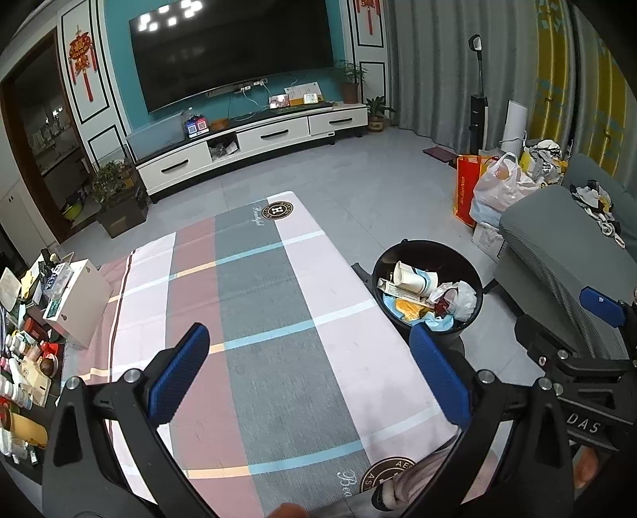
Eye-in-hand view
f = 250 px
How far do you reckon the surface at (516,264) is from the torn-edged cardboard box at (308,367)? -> not in the image
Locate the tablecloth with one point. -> (255,303)
